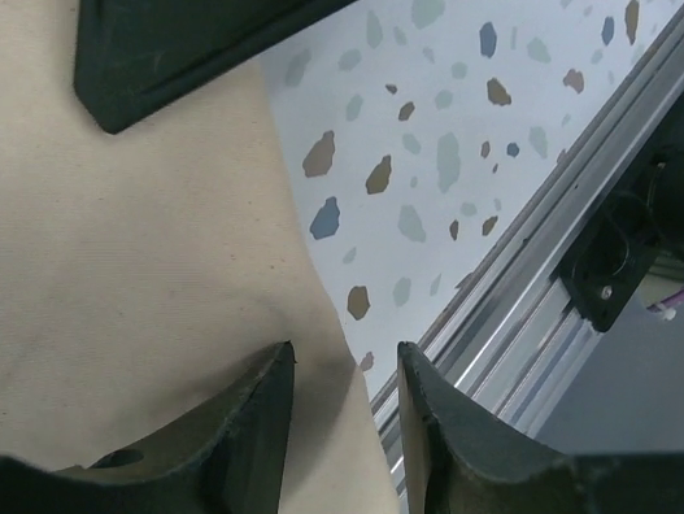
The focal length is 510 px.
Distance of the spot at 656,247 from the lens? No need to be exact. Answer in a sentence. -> Measured from the camera, the spot at 656,247 is 33 cm away.
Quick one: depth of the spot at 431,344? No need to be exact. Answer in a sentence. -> The spot at 431,344 appears at a camera distance of 26 cm.
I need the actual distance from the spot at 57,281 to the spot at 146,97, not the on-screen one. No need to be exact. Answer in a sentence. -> As the crow flies, the spot at 57,281 to the spot at 146,97 is 5 cm.
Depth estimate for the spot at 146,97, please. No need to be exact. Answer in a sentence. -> The spot at 146,97 has a depth from the camera of 11 cm.
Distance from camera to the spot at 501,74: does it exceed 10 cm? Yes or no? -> yes
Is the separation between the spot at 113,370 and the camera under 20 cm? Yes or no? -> yes
